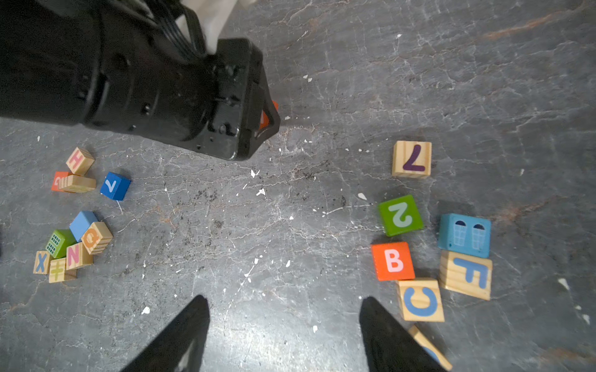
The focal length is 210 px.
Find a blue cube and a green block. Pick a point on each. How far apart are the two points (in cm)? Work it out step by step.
Blue cube: at (464, 233), depth ≈ 17.1 cm
Green block: at (400, 214), depth ≈ 18.9 cm
Gap across the image ≈ 4.5 cm
Depth gap = 18.9 - 17.1 = 1.8 cm
Straight-line distance = sqrt(gap across the image^2 + depth gap^2) = sqrt(4.5^2 + 1.8^2) = 4.8 cm
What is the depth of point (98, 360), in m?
0.262
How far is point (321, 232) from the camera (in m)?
0.220
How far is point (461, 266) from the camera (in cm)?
17.1
